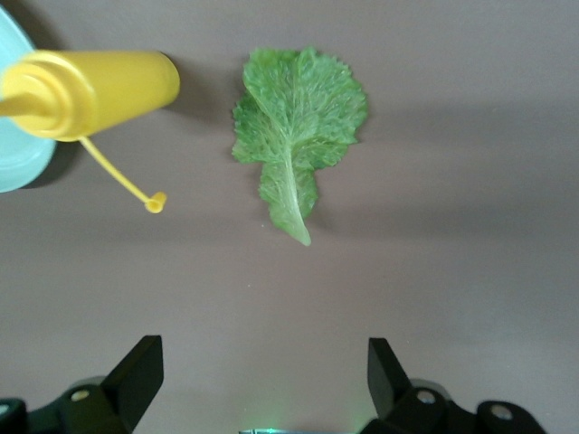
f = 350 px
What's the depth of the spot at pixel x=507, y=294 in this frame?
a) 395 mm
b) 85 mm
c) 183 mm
a
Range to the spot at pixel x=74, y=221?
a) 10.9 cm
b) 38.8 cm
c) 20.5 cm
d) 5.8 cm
b
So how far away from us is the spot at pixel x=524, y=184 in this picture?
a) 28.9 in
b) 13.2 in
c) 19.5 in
b
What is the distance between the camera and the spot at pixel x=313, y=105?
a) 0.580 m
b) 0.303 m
b
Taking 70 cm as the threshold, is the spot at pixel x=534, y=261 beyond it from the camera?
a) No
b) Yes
a
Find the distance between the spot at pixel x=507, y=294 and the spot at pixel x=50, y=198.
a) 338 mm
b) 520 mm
b
